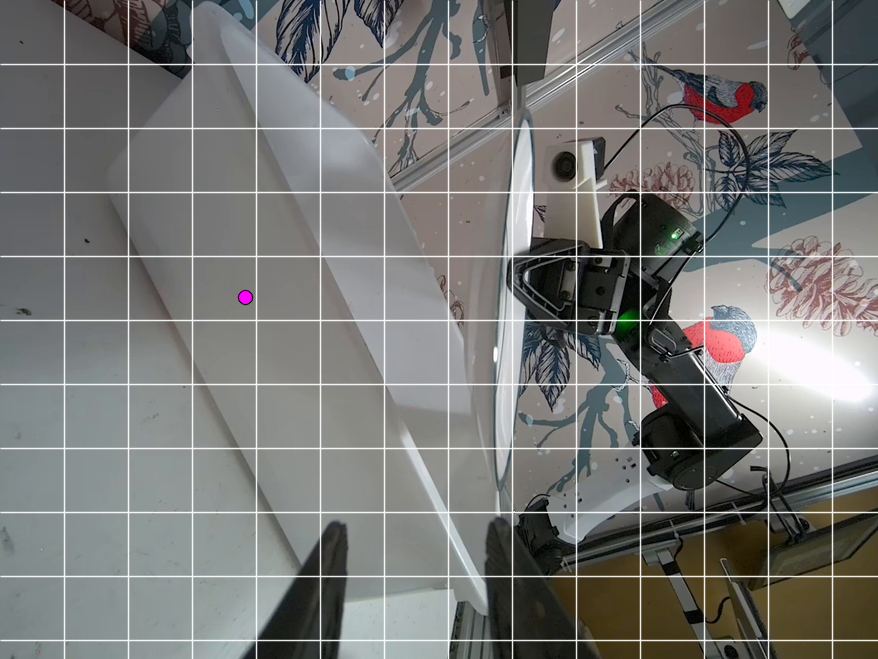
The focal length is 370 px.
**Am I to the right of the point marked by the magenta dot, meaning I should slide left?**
Yes

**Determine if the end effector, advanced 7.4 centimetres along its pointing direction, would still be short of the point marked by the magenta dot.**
Yes

